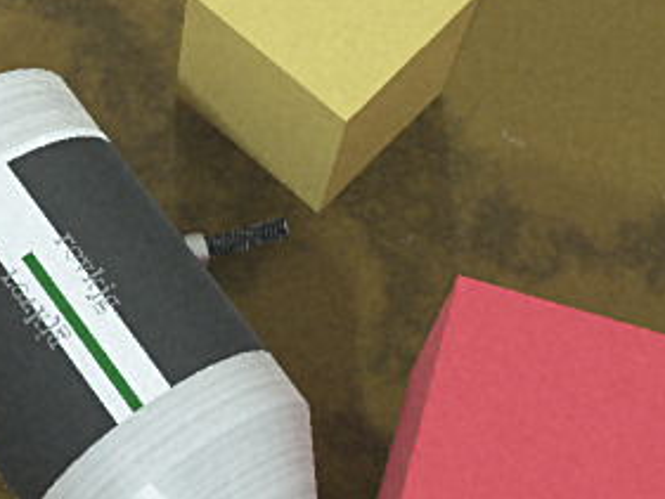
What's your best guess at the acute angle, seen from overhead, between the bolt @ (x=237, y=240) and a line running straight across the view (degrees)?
19

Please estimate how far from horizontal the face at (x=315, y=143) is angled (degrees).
90

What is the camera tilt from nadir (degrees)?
25

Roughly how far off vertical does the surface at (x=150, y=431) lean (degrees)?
78

